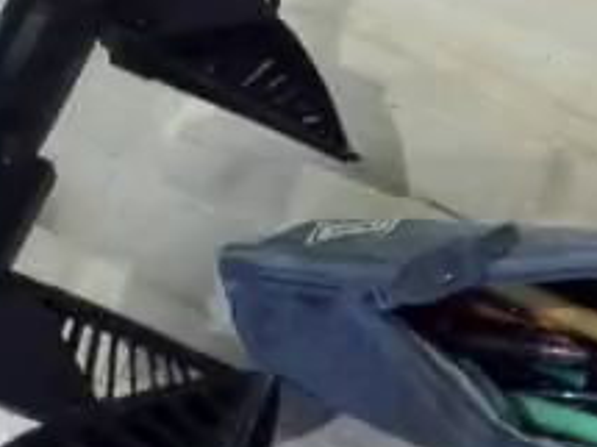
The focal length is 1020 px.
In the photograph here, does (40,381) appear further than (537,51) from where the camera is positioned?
No

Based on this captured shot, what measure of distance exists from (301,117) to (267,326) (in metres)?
0.08

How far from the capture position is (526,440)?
14.04 inches

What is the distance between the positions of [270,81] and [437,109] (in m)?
0.10

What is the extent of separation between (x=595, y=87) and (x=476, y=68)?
56 mm

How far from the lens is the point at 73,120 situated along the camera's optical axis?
0.54 metres

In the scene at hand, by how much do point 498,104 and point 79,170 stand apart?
0.685 ft

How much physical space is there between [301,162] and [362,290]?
0.464 feet

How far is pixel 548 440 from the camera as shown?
0.36 meters

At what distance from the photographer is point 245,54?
401 millimetres

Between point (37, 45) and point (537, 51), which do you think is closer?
point (37, 45)

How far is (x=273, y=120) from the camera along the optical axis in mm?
406

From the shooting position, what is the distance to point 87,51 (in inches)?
14.73

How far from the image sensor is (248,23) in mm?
393

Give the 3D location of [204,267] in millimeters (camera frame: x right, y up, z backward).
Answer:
(-42, -21, -487)

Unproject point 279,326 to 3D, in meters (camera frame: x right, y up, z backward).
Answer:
(-0.007, -0.039, -0.394)

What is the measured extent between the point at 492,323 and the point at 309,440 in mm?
108

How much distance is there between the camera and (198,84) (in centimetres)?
40.4

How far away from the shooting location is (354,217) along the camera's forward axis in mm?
466

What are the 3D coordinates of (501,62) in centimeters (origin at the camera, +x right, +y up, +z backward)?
(9.3, 7.4, -46.2)
